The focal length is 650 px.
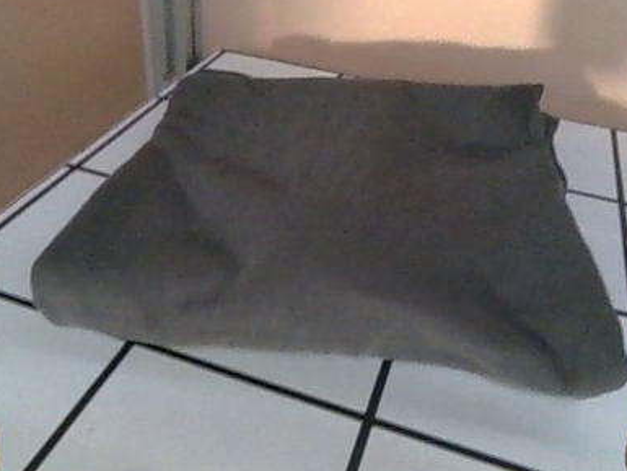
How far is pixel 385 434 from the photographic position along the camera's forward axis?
23.8cm

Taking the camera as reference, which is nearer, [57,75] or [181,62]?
[57,75]

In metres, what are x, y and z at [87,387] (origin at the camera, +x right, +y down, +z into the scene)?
(-0.085, 0.057, 0.243)

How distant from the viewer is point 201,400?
0.24 metres

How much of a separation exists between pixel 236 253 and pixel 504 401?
11.9 cm

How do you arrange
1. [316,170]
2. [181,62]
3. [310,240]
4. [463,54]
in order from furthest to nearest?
[181,62] → [463,54] → [316,170] → [310,240]

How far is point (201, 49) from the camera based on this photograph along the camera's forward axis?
0.53m

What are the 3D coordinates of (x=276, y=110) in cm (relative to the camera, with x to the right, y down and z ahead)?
(-2.1, -7.1, 35.8)

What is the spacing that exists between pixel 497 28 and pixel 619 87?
0.309ft

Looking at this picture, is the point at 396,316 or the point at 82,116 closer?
the point at 396,316

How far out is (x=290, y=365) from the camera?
26.0 cm

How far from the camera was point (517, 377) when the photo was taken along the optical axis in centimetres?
23.7

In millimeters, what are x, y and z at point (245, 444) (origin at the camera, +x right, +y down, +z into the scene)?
(-24, 73, 230)

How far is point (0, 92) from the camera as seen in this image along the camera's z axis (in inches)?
14.50

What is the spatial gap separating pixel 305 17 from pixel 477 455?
0.37 meters

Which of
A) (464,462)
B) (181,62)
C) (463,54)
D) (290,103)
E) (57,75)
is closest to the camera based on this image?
(464,462)

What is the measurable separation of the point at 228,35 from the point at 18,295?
1.034 feet

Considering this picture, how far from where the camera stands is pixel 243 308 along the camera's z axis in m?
0.24

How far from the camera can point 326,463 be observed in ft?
0.74

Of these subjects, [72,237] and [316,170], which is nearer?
[72,237]

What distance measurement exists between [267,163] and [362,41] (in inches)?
8.31

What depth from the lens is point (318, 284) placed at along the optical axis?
24.6cm

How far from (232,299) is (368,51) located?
1.008 ft
